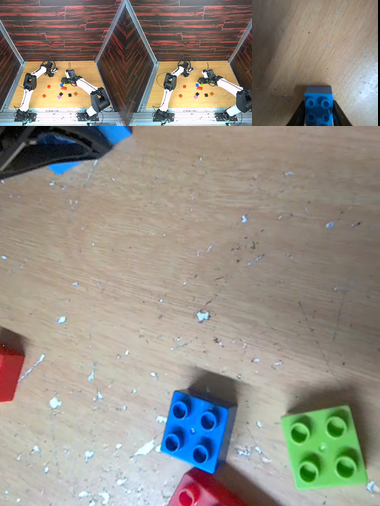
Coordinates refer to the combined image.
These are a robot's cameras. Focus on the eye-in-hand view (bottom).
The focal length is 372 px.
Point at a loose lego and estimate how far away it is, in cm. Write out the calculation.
Location: (198, 431)
Opposite edges: (165, 424), (229, 440)
Size in the image = √((229 − 165)² + (440 − 424)²) = 66 px
True size ≈ 3.4 cm
Distance = focal length × true size ÷ size in the image = 372 × 3.4 ÷ 66 = 19.2 cm
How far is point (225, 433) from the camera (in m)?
0.19
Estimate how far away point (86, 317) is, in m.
0.25
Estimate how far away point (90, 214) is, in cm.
25.6
